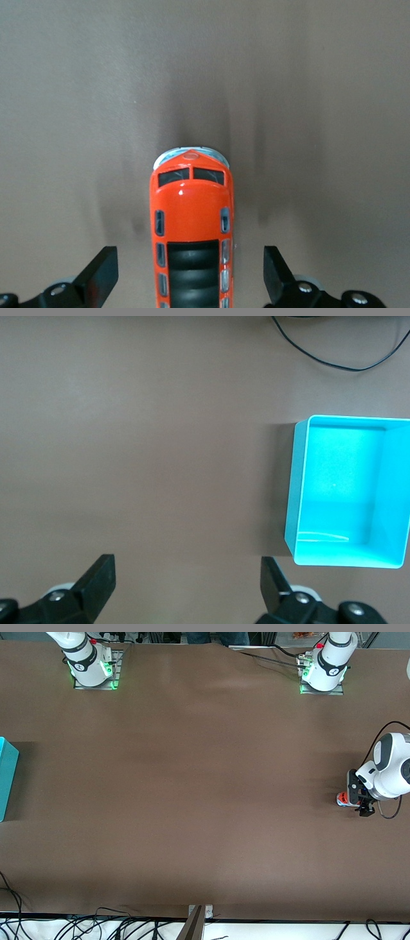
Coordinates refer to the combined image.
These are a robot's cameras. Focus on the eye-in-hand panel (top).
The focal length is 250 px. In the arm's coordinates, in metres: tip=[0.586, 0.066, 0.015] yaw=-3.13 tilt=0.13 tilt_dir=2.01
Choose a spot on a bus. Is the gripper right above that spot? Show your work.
Bus: pixel (193, 232)
Going straight down, the gripper lands at: (191, 250)
Gap right in the image ≈ 0.002 m
Gap up in the image ≈ 0.031 m
Image right, in the arm's axes = (cos(yaw), sin(yaw)) = (cos(-3.13), sin(-3.13)) = (-1.000, -0.012)
Image up, in the arm's axes = (-sin(yaw), cos(yaw)) = (0.012, -1.000)
Move = gap right · image right + gap up · image up = 0.002 · (-1.000, -0.012) + 0.031 · (0.012, -1.000) = (-0.002, -0.031) m
Target = tip + move = (0.586, 0.066) + (-0.002, -0.031) = (0.584, 0.035) m
Length of the move = √((-0.002)² + (-0.031)²) = 0.031 m
Lined up (within 0.02 m)? 0.031 ≥ 0.02, so no
